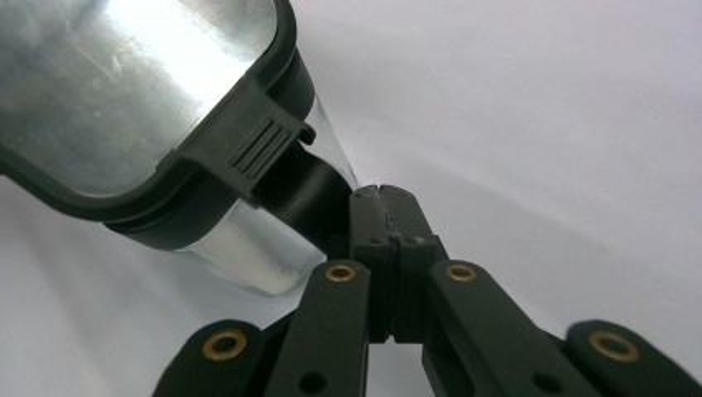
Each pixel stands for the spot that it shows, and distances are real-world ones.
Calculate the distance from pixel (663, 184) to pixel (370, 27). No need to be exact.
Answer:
approximately 170 millimeters
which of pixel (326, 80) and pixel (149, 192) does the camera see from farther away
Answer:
pixel (326, 80)
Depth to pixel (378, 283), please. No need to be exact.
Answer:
approximately 77 millimeters
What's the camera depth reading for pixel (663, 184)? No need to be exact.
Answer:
approximately 132 millimeters
